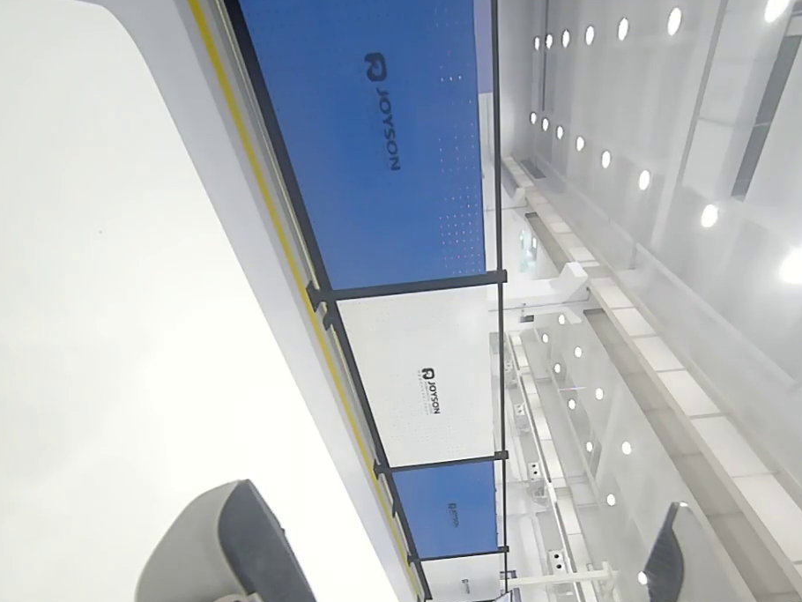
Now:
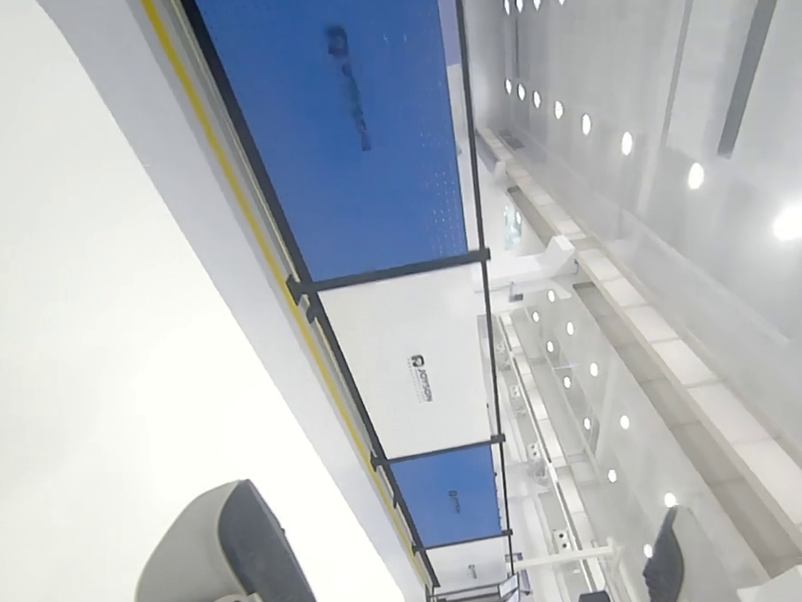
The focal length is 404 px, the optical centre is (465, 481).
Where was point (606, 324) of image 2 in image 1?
[614, 351]
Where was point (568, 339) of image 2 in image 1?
[575, 362]
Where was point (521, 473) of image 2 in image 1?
[520, 491]
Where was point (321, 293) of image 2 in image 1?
[339, 302]
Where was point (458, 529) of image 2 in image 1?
[455, 542]
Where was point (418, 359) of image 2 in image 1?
[428, 371]
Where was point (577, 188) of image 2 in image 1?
[593, 218]
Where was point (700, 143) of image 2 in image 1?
[715, 184]
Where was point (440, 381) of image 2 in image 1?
[448, 394]
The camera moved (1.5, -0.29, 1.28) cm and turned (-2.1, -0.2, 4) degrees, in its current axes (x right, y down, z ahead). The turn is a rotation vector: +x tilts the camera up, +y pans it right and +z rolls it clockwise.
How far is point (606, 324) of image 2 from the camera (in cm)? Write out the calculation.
Same point in image 1: (614, 351)
Lens distortion: small
Corrected for the turn = (614, 351) rotated by (2.1, 0.2, -4) degrees = (607, 324)
Disparity in x = 607 - 606 = 1 px, too small to triangulate
Depth by eye: about 550.7 cm
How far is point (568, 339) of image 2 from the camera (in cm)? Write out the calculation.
Same point in image 1: (575, 362)
Lens distortion: small
Corrected for the turn = (575, 362) rotated by (2.1, 0.2, -4) degrees = (569, 338)
Disparity in x = 569 - 568 = 1 px, too small to triangulate
Depth by eye: about 675.4 cm
